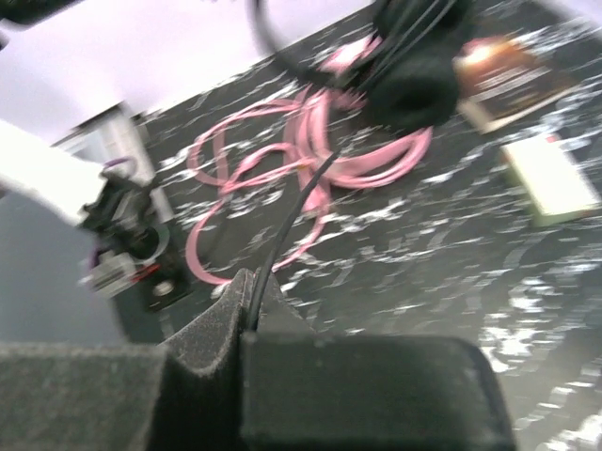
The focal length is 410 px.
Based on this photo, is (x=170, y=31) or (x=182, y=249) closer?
(x=182, y=249)

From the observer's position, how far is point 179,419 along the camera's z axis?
44mm

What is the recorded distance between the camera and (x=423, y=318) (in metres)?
0.49

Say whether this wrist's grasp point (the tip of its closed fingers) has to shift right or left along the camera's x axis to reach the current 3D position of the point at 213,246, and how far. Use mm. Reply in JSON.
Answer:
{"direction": "left", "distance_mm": 108}

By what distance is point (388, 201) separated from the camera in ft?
1.87

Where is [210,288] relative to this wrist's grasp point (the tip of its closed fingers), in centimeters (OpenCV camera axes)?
(-10.6, 6.7, 39.7)

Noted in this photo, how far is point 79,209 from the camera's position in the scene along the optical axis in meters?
0.45

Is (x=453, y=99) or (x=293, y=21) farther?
(x=293, y=21)

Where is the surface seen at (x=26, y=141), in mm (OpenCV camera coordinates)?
(-298, -91, 422)

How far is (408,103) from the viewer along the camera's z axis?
289 millimetres

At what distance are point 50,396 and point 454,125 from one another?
0.66m

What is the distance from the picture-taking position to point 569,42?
66.3 centimetres

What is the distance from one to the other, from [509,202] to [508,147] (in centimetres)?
7.2

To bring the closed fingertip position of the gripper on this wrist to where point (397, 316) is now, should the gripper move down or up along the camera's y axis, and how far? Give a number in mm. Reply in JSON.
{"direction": "down", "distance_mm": 89}

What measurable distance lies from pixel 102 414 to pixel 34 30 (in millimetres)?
735

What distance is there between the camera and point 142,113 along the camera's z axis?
744mm

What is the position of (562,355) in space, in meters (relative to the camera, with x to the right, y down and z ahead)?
(0.280, 0.140, 0.451)

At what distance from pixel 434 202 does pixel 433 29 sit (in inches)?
12.69

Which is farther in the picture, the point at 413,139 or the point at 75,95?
the point at 75,95

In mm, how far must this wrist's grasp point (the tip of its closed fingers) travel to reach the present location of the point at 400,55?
194

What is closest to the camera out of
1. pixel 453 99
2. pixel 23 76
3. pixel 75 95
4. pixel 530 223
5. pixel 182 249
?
pixel 453 99

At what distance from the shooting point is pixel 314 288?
0.53 metres

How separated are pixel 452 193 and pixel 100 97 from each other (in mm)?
616

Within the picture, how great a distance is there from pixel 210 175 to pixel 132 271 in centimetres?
18.8

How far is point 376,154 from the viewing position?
558mm

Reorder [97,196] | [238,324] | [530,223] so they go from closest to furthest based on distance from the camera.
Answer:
[238,324] → [97,196] → [530,223]

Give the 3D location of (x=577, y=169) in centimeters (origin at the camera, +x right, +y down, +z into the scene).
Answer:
(36.1, -7.3, 55.6)
